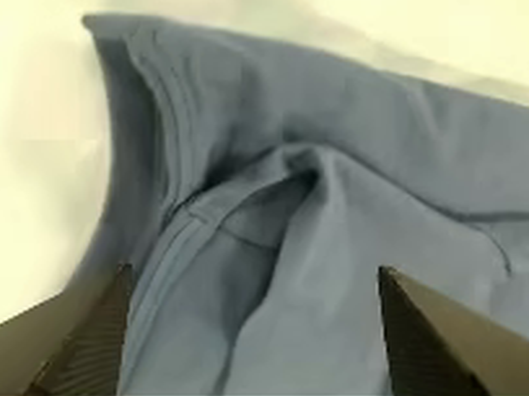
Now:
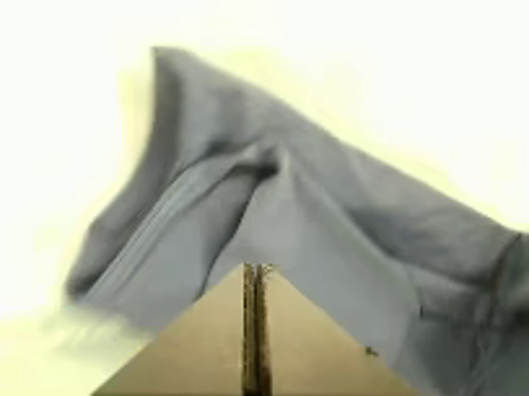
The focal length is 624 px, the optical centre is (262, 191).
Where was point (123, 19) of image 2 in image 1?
[507, 60]
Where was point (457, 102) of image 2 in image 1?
out of view
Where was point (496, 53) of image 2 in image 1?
out of view
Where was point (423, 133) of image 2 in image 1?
out of view
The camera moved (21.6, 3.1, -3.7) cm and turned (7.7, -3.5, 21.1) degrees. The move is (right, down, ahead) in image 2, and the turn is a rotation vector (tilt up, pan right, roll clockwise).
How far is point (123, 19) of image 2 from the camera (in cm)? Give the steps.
Same point in image 1: (507, 60)
Lens distortion: small
Without the rotation = (507, 60) rotated by (-7.7, 3.5, -21.1) degrees = (495, 57)
Disparity in x = 495 - 123 = 372 px
Pixels from centre = 495 - 262 = 233 px
Depth = (focal length × move right - pixels from centre × move ahead) / disparity = (624 × 21.6 - 233 × (-3.7)) / 372 = (13478.4 - (-862.1)) / 372 = 14340.5 / 372 = 38.5 cm
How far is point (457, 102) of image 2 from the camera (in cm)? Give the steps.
Same point in image 1: out of view, so can't triangulate
Estimated depth ≈ 52.0 cm
